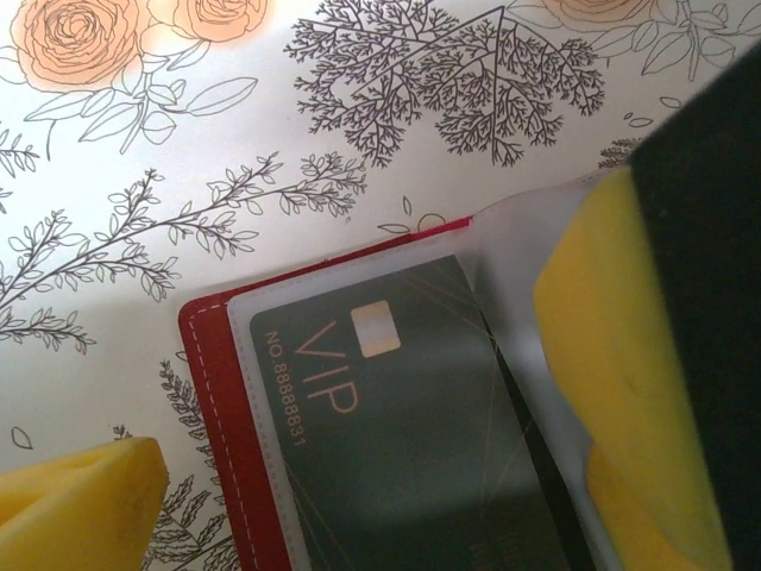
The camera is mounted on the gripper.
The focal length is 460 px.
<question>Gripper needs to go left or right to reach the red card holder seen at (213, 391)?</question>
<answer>left</answer>
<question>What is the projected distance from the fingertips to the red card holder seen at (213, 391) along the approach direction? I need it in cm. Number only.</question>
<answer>1.3</answer>
